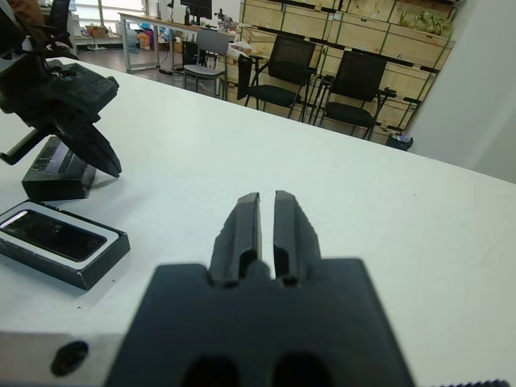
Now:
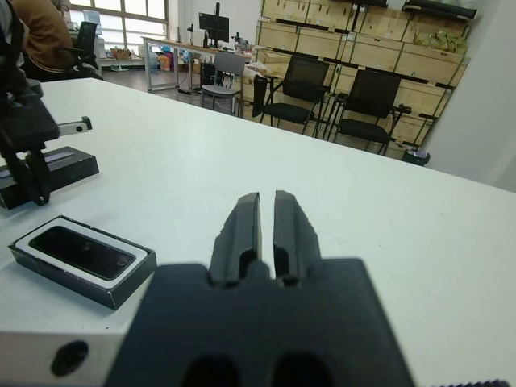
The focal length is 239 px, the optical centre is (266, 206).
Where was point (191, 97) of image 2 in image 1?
[173, 78]
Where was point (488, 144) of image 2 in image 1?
[470, 128]
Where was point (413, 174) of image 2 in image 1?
[391, 157]
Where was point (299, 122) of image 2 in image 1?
[285, 105]
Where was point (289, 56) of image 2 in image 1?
[275, 36]
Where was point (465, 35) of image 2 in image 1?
[451, 18]
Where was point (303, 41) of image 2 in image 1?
[289, 20]
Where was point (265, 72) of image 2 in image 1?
[250, 51]
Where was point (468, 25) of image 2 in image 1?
[454, 7]
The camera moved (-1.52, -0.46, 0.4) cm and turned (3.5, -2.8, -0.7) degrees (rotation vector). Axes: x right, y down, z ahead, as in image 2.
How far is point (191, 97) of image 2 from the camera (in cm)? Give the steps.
Same point in image 1: (173, 78)
Lens distortion: small
Without the rotation = (173, 78) rotated by (-3.5, 2.8, 0.7) degrees = (190, 97)
Parallax in x = 190 - 191 = -1 px, too small to triangulate
Depth by eye ≈ 356.4 cm
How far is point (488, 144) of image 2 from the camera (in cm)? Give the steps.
Same point in image 1: (470, 128)
Lens distortion: small
Without the rotation = (470, 128) rotated by (-3.5, 2.8, 0.7) degrees = (488, 143)
Parallax in y = 143 - 144 = -1 px, too small to triangulate
Depth by eye ≈ 202.4 cm
